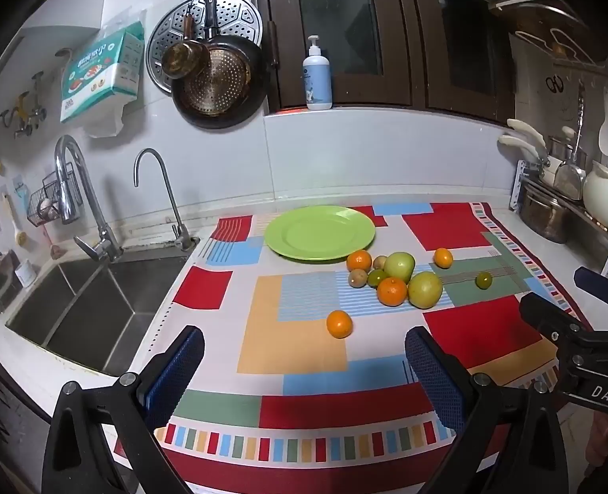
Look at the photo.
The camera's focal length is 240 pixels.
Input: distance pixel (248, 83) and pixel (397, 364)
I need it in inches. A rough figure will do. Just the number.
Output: 21
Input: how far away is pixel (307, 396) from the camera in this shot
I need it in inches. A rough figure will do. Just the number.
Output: 9
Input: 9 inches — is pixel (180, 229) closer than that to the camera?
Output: no
